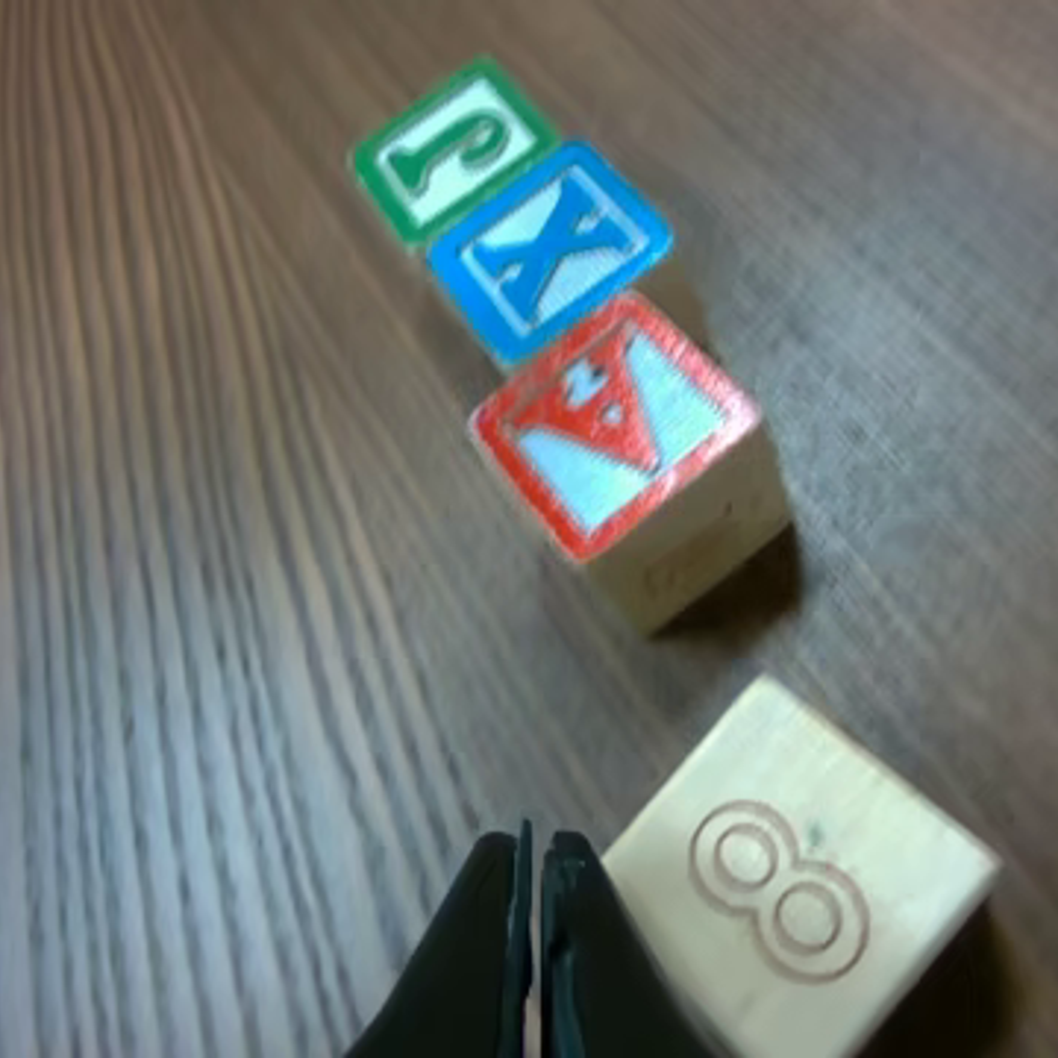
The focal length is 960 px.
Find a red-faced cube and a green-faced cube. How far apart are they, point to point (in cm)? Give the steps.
Red-faced cube: at (618, 430), depth: about 12.1 cm
Green-faced cube: at (474, 133), depth: about 15.3 cm
Difference in the image plane: about 5.5 cm
Depth difference = 15.3 - 12.1 = 3.2 cm
Straight-line distance = sqrt(difference in the image plane^2 + depth difference^2) = sqrt(5.5^2 + 3.2^2) = 6.4 cm
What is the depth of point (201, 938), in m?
0.148
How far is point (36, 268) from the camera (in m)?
0.237
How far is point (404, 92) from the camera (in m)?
0.212
